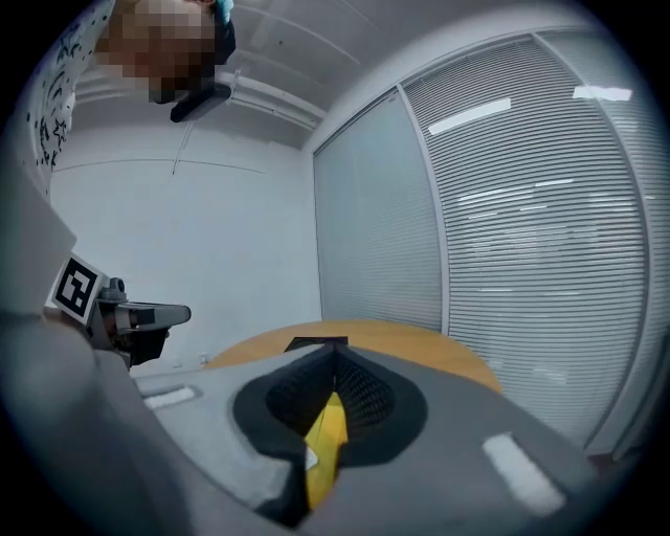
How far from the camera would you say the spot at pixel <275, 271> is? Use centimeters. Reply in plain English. I'd say 135 centimeters.
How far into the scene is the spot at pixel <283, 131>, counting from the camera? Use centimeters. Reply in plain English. Estimated at 139 centimeters.
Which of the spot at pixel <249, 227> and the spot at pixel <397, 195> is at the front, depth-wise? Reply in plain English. The spot at pixel <397, 195> is the nearer one.
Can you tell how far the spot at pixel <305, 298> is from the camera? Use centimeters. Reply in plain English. It's roughly 150 centimeters from the lens.
